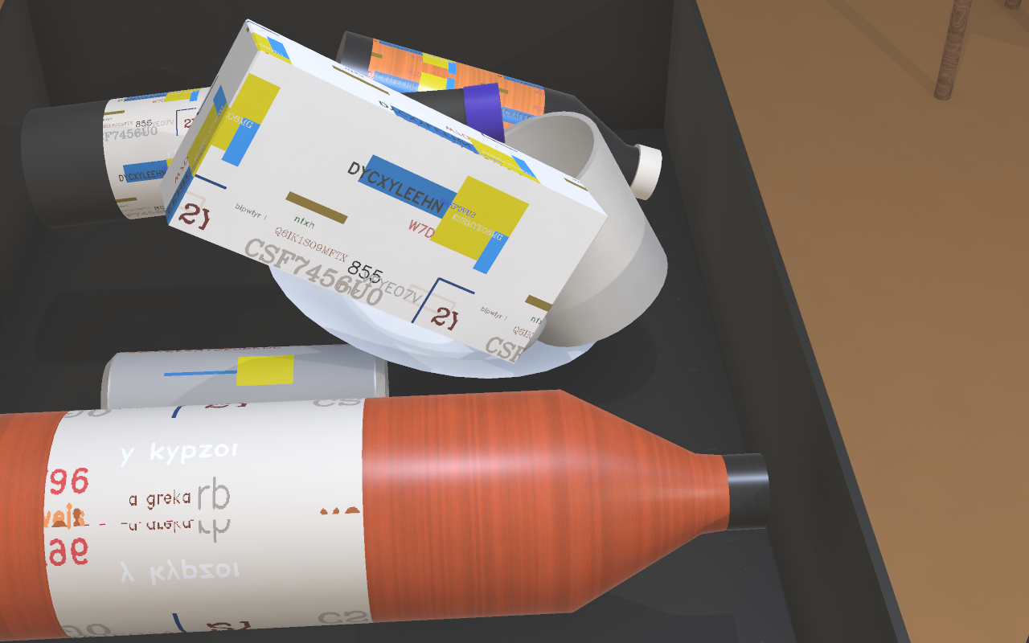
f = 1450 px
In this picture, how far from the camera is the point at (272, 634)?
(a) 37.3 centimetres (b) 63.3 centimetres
b

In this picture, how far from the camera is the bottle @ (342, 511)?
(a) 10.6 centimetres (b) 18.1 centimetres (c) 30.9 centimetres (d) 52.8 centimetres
d

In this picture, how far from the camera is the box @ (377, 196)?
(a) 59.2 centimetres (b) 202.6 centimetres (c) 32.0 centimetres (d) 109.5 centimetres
a

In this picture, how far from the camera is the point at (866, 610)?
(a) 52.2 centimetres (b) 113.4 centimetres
a

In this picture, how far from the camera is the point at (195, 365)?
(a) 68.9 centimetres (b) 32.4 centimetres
a

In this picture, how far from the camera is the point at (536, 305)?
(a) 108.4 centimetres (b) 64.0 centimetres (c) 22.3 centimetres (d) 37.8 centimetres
b

